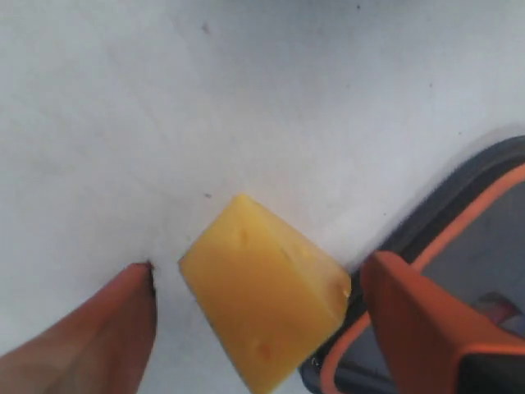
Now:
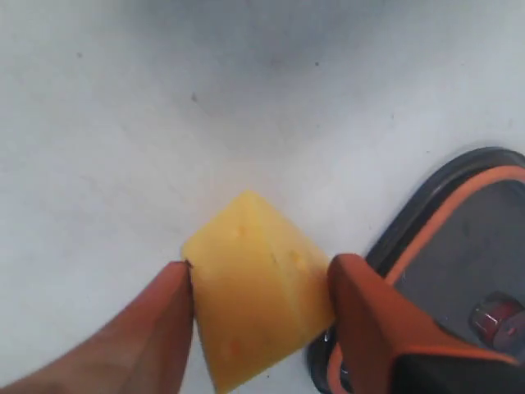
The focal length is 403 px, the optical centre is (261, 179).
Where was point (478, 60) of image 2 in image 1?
out of view
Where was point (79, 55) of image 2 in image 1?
out of view
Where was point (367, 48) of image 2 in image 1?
out of view
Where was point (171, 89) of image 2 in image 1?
[180, 15]
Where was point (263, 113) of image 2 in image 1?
[289, 65]
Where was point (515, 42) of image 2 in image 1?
out of view
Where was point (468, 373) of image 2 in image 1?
on the gripper
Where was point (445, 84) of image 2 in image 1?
[496, 59]
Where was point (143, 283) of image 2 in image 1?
[117, 260]
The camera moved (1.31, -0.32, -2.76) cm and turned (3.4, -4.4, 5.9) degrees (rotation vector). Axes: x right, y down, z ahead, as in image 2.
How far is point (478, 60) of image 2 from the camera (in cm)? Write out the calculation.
In image 1: out of view, so can't triangulate
Depth by eye ≈ 16.4 cm
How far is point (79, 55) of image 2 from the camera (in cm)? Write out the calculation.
In image 1: out of view, so can't triangulate
Depth by eye ≈ 11.6 cm
